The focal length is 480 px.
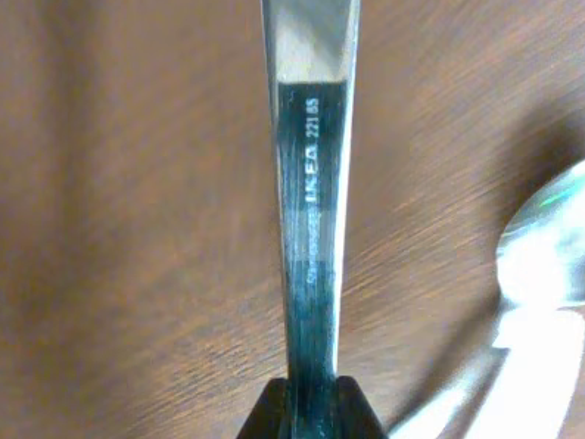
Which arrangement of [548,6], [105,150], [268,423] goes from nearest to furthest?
[268,423]
[548,6]
[105,150]

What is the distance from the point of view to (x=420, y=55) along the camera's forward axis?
0.141 metres

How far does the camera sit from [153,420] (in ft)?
0.588

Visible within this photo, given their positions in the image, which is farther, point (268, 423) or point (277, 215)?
point (277, 215)

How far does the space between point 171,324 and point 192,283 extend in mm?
18

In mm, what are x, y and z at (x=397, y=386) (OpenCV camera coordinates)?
(37, 59, 165)

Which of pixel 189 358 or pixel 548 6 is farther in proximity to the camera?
pixel 189 358

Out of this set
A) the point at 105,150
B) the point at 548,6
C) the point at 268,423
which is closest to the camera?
the point at 268,423

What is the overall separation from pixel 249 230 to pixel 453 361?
8.3cm

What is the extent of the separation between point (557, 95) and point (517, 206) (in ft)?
0.115

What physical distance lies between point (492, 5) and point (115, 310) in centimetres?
15.6

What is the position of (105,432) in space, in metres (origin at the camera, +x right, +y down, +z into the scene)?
(-0.071, 0.081, 0.183)

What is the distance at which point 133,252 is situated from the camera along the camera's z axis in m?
0.165

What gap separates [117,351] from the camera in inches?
6.87

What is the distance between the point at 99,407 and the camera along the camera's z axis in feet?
0.593

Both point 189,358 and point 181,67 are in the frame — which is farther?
point 189,358

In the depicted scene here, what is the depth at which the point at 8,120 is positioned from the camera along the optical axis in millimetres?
160

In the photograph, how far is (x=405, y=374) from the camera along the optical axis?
164mm

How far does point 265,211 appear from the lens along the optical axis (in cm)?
15.7

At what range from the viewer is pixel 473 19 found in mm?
138

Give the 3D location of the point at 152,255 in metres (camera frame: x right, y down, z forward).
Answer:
(-0.047, 0.012, 0.165)

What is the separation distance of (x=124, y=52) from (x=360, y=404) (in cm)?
12.7

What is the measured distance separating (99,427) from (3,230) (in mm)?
81
